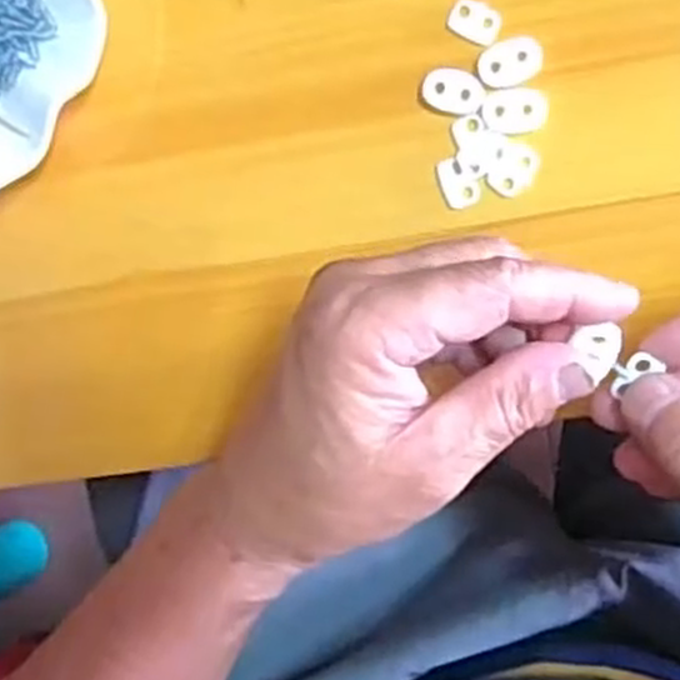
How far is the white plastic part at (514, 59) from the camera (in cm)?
35.6
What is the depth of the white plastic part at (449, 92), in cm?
36.1
